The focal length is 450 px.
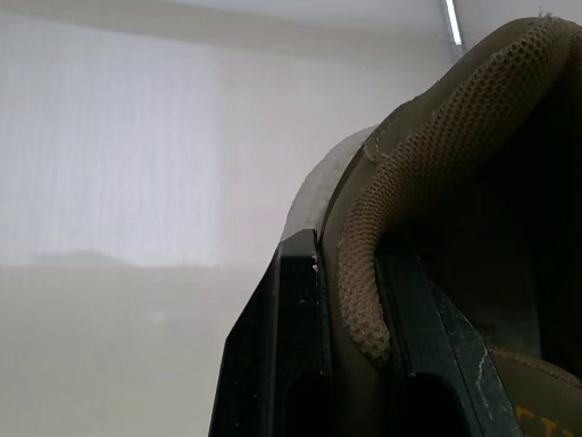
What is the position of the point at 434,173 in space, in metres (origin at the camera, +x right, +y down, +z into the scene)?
(0.024, -0.007, 0.073)

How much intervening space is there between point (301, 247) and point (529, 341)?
6.3cm

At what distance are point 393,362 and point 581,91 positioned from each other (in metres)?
0.06

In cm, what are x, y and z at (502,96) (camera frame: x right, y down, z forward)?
(3.3, -1.9, 6.8)

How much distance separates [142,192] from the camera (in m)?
0.56

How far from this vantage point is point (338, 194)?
78mm

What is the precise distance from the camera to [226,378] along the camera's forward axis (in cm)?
6.2

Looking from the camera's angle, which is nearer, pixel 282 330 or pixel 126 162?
pixel 282 330

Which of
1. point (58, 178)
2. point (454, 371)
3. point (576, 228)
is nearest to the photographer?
point (454, 371)

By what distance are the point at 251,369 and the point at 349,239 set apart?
25 mm

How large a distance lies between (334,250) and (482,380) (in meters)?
0.03

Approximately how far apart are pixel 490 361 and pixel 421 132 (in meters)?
0.04

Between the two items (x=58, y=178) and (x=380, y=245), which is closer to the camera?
(x=380, y=245)

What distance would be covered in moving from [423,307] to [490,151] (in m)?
0.03

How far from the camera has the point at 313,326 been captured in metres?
0.06

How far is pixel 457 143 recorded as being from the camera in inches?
2.80

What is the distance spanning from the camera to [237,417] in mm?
57

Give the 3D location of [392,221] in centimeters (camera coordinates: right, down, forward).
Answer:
(1.7, 0.0, 7.6)

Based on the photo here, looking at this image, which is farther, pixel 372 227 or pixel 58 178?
pixel 58 178

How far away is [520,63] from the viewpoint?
0.07 m

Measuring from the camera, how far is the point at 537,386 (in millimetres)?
80

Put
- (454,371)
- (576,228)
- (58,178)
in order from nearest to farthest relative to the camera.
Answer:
1. (454,371)
2. (576,228)
3. (58,178)

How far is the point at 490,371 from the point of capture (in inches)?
2.43
